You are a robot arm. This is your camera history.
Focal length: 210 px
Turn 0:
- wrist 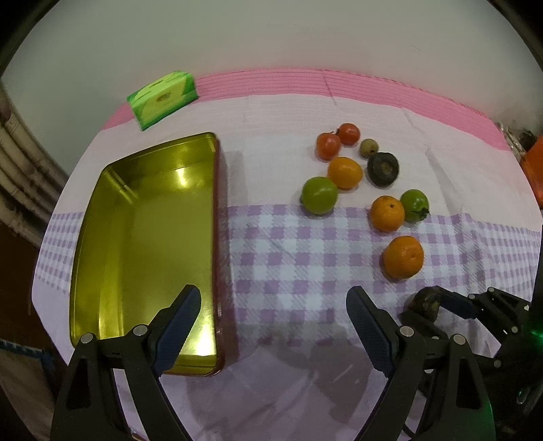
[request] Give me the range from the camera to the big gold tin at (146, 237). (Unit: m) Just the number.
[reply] 0.208
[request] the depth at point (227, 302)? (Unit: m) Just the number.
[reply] 0.161
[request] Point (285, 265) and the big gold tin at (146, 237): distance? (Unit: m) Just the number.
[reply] 0.160
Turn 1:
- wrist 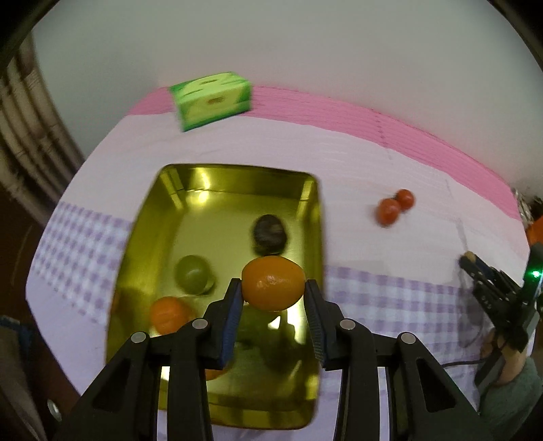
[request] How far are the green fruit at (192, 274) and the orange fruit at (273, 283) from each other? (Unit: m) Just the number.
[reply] 0.088
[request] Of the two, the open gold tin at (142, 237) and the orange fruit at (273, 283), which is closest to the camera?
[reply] orange fruit
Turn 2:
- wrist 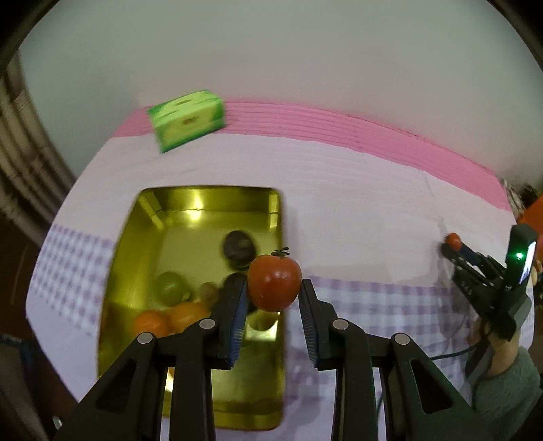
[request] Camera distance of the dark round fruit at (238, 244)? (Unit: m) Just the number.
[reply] 0.209
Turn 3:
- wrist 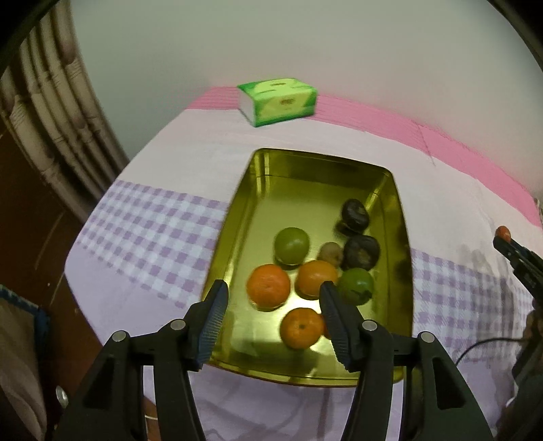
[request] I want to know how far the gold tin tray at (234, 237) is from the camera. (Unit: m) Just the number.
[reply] 0.216
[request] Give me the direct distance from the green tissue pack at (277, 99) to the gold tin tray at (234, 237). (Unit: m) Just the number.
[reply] 0.262
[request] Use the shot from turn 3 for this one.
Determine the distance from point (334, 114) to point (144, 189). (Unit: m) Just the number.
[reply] 0.393
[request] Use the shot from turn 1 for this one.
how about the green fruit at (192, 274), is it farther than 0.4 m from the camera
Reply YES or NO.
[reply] NO
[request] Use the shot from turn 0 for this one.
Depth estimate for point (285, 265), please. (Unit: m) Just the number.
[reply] 0.186
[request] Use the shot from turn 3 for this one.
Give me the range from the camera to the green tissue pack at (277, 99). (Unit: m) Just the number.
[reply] 0.318
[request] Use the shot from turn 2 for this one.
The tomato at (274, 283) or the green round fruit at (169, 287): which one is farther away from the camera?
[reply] green round fruit
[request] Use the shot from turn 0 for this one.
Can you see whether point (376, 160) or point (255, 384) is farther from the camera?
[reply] point (376, 160)
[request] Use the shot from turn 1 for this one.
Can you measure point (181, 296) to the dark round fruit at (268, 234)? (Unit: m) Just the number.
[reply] 0.106
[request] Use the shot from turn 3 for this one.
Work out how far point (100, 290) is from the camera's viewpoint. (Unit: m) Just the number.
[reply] 0.192
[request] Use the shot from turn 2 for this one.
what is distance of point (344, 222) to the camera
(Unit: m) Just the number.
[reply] 0.263
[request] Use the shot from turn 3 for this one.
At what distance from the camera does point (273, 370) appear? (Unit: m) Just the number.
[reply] 0.157
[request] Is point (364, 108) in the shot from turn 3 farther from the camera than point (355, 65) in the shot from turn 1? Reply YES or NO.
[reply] YES
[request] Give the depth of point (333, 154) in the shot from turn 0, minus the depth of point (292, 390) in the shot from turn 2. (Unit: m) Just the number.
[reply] 0.070
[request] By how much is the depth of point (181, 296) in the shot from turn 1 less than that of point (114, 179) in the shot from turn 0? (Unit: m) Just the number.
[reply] 0.030
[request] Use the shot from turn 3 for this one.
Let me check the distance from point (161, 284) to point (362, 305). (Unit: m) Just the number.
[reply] 0.216
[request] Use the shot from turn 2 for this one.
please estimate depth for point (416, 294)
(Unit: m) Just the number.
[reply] 0.213
